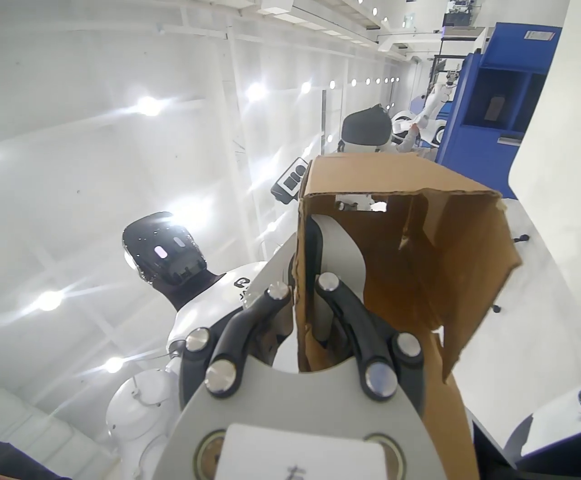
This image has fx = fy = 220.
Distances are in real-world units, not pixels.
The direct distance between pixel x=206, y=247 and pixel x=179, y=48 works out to 3431mm.
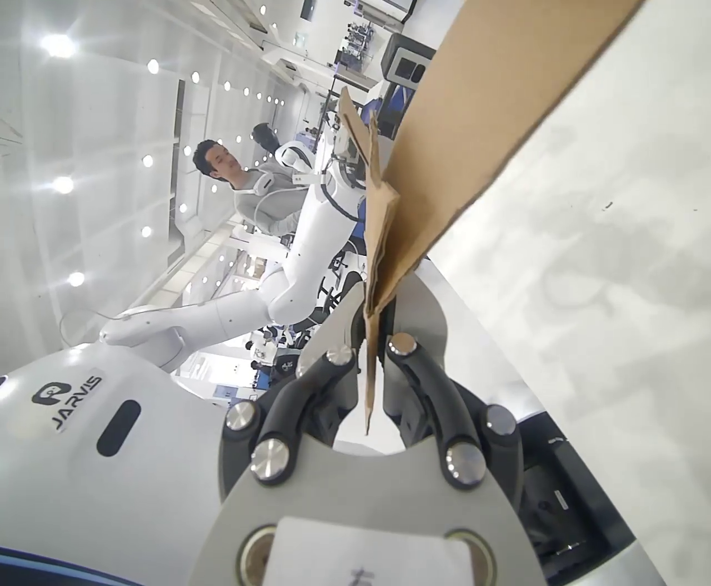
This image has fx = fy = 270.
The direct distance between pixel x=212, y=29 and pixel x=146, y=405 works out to 7233mm.
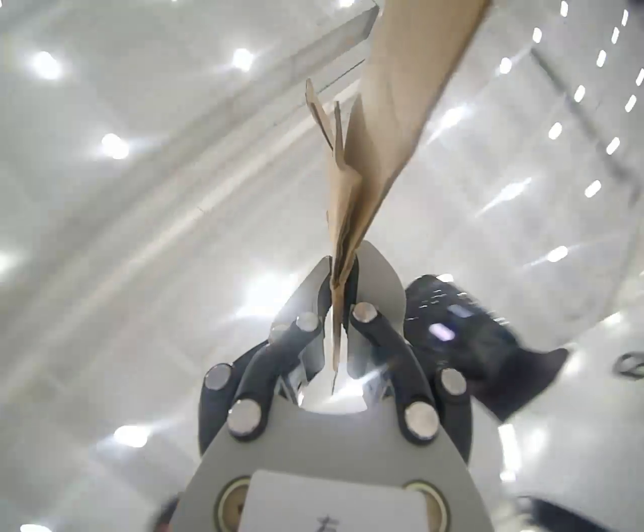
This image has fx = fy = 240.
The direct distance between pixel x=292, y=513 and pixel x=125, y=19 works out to 4778mm.
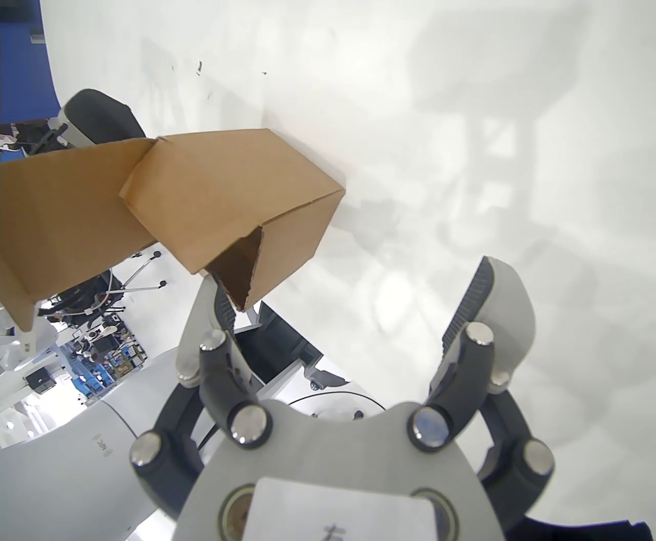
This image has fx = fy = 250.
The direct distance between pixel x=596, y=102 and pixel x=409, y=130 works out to 82mm.
